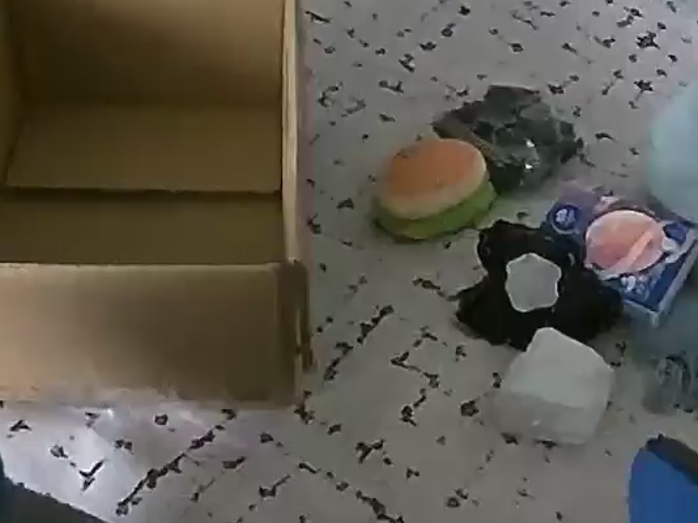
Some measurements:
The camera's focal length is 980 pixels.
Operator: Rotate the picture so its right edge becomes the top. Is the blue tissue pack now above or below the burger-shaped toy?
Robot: Above.
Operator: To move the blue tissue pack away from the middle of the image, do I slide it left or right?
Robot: Right.
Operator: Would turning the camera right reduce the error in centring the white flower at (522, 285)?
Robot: Yes.
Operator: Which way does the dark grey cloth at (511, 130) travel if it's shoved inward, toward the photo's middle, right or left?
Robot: Left.
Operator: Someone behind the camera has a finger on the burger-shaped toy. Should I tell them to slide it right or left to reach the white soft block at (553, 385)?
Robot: Right.
